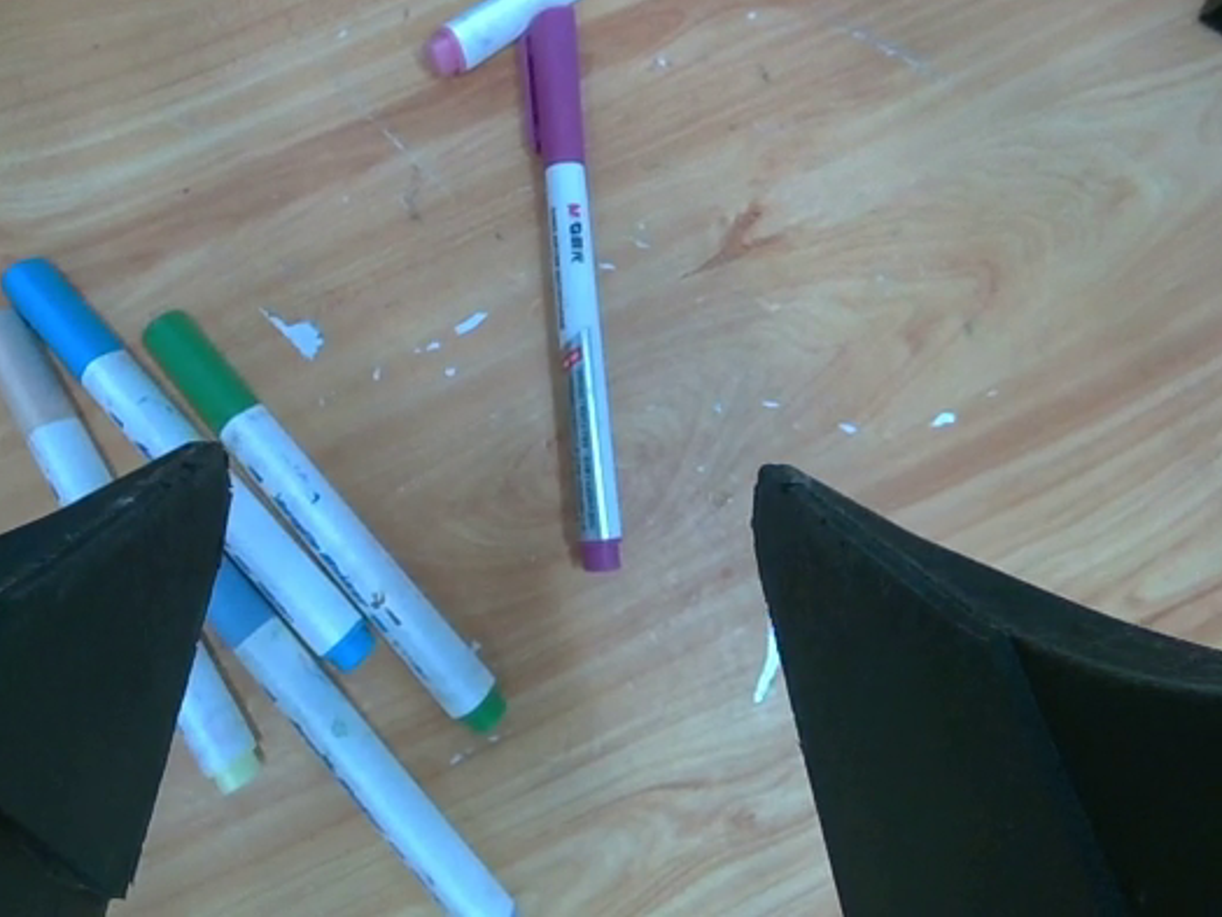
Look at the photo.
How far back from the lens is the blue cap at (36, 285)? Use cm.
21.3

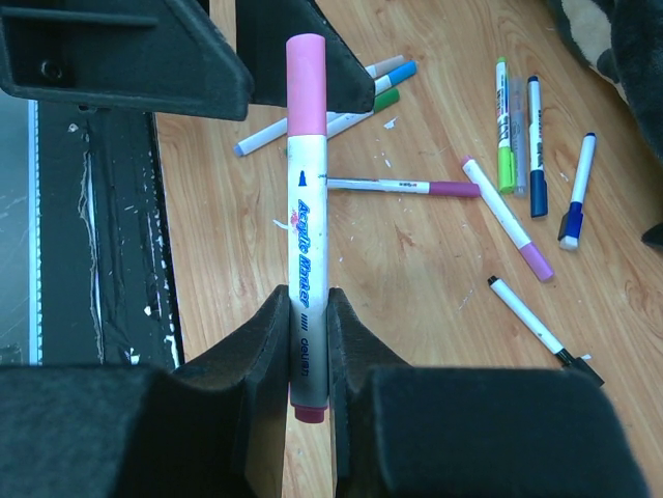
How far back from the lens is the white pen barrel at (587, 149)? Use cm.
34.1

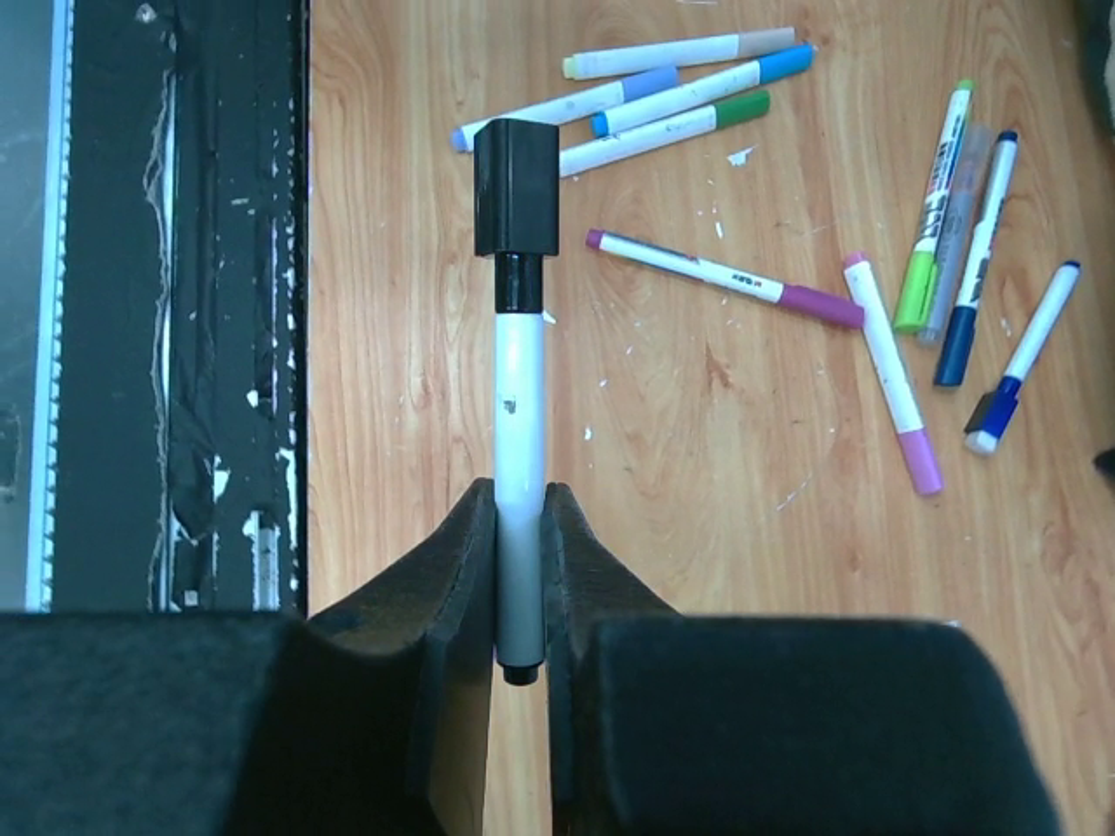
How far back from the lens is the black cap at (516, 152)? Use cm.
11.6

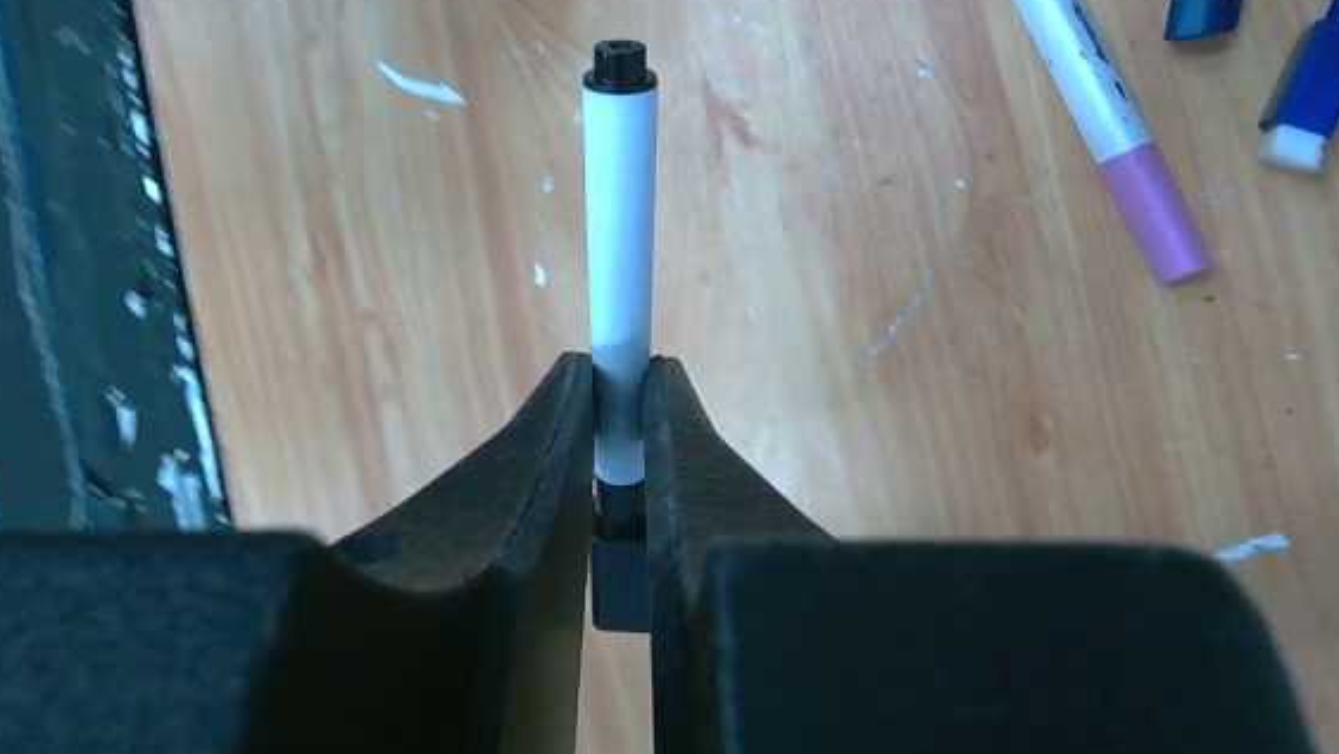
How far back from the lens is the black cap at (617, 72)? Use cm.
11.9

